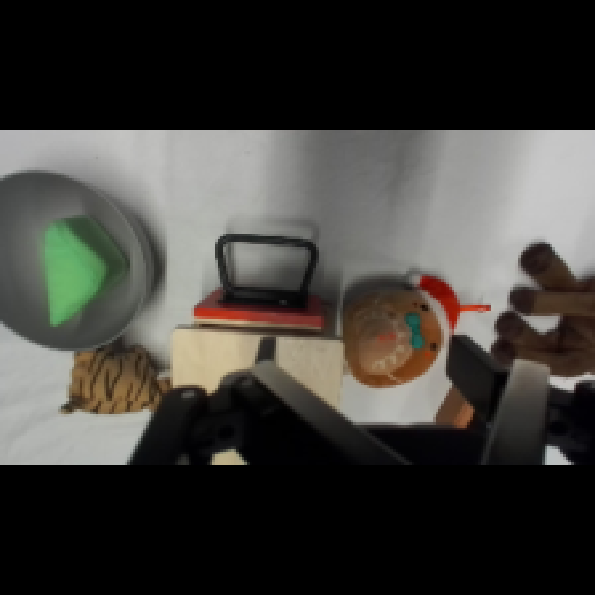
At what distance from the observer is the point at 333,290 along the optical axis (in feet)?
1.26

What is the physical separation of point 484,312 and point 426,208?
0.478 feet

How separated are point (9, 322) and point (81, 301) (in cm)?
9.7

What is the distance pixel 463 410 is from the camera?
385 millimetres

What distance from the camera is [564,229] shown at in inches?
14.34

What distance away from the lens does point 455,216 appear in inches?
14.20

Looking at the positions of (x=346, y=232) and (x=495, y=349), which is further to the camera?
(x=495, y=349)

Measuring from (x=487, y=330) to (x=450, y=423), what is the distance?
12.4 centimetres

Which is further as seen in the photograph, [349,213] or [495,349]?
[495,349]

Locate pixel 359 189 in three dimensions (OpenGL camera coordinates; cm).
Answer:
(6.7, 12.3, -35.3)

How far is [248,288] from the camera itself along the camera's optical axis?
1.078 feet

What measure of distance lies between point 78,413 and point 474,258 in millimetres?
540

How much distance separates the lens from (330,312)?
387 mm

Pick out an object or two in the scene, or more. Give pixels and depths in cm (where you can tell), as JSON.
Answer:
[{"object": "small striped tiger toy", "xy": [112, 378], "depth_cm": 33.9}, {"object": "loop handle", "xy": [266, 272], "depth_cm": 37.7}, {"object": "grey bowl", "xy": [126, 213], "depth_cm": 31.5}, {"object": "round orange-brown stuffed toy", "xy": [391, 333], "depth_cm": 31.7}, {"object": "box", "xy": [253, 362]}]

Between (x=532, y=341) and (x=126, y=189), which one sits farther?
(x=532, y=341)

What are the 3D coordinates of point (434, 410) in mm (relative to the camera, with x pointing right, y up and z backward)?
(181, -146, -429)

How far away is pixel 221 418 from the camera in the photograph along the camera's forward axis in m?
0.10

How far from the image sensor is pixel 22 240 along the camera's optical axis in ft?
1.14
